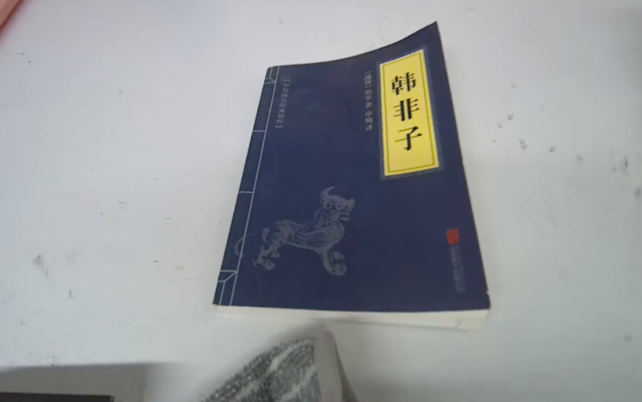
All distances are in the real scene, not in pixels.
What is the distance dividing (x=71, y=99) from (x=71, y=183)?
0.238 ft

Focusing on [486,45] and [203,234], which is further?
[486,45]

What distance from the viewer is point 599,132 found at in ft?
0.713

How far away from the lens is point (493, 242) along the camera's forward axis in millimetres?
183

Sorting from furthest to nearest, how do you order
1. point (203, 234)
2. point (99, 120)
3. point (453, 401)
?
point (99, 120) → point (203, 234) → point (453, 401)

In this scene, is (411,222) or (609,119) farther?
(609,119)

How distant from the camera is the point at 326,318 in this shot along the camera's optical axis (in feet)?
0.530

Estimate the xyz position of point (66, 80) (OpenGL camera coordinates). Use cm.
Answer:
(-17.5, 7.7, -25.4)

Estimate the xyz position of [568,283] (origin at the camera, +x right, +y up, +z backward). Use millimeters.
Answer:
(104, -33, -172)

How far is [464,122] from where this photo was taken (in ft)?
0.732

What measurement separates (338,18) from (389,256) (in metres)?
0.205

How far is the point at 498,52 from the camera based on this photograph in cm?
26.2

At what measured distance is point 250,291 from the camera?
6.49 inches

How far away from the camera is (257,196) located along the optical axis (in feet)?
0.631

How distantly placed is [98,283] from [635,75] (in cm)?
31.6

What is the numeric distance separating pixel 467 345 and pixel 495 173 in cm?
8.6

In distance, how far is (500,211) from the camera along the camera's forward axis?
192 mm

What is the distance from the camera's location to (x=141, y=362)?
0.153 metres

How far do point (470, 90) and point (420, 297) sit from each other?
0.445 ft

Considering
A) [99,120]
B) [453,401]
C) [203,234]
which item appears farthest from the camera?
[99,120]

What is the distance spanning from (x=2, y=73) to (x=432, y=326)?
0.314m

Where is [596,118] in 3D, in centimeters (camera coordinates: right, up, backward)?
(14.9, 4.2, -22.3)

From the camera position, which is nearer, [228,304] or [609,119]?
[228,304]
